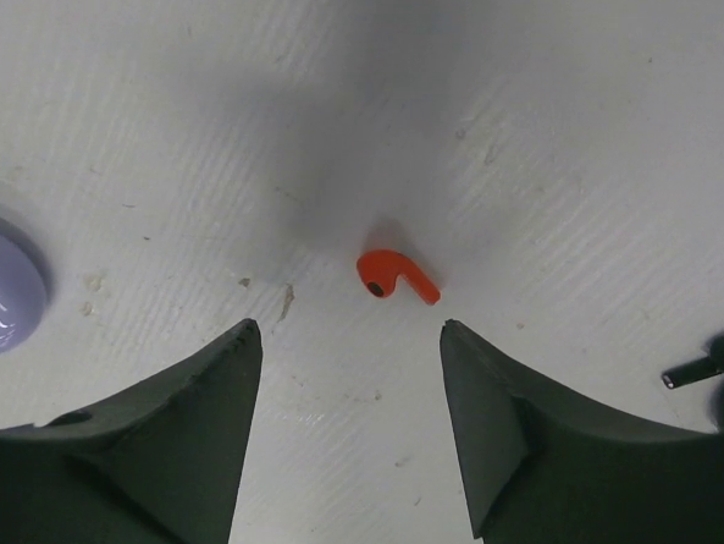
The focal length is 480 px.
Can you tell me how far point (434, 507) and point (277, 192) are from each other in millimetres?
175

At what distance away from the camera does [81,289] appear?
16.6 cm

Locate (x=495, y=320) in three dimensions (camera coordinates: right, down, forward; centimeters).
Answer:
(4.9, 1.8, 17.5)

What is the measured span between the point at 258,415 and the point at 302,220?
9.2 cm

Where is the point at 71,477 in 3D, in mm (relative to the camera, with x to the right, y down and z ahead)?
(-31, 22, 50)

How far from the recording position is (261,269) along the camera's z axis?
16.2cm

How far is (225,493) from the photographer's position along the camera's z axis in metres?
0.106

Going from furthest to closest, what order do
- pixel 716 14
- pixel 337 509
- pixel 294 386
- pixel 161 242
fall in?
pixel 337 509 > pixel 294 386 > pixel 161 242 > pixel 716 14

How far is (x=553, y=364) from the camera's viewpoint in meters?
0.186

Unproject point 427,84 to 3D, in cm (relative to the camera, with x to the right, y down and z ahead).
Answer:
(1.8, -5.2, 13.3)

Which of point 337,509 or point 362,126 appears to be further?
point 337,509

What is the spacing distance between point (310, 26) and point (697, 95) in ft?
0.363

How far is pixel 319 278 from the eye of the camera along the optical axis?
16.4 centimetres

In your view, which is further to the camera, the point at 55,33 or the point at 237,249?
the point at 237,249

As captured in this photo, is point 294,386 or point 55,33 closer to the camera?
point 55,33

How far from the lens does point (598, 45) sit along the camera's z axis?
0.128 meters

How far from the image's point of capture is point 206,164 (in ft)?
0.471

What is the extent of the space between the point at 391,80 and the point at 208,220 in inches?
2.83

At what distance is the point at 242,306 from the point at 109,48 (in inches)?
3.49

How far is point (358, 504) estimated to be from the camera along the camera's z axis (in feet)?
0.756

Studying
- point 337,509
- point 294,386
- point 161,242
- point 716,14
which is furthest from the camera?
point 337,509

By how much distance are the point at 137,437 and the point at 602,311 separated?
16.1 cm

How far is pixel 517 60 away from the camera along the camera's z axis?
0.130 metres
